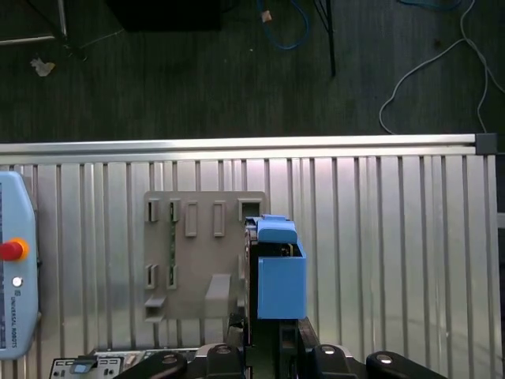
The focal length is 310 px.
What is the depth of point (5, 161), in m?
0.52
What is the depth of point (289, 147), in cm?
54.5
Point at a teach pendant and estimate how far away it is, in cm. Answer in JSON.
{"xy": [12, 269], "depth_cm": 48.1}
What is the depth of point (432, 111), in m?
1.42
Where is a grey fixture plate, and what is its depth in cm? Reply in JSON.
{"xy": [198, 261], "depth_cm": 52.7}
